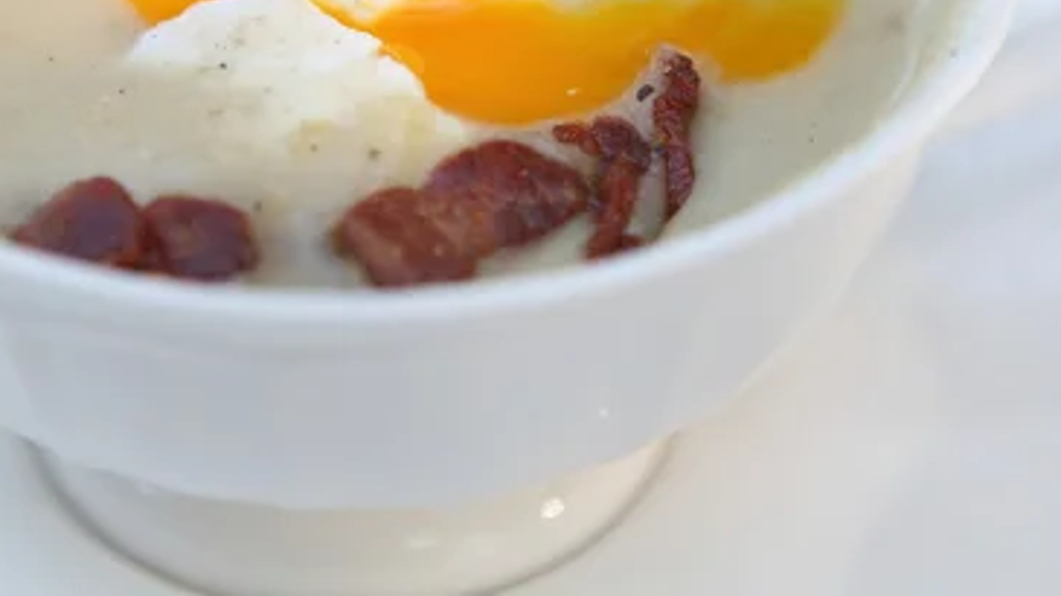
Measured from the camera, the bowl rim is 238 mm away.
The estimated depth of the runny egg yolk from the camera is 291 mm.
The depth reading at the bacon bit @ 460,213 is 264 mm.
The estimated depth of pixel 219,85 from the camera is 282 mm.
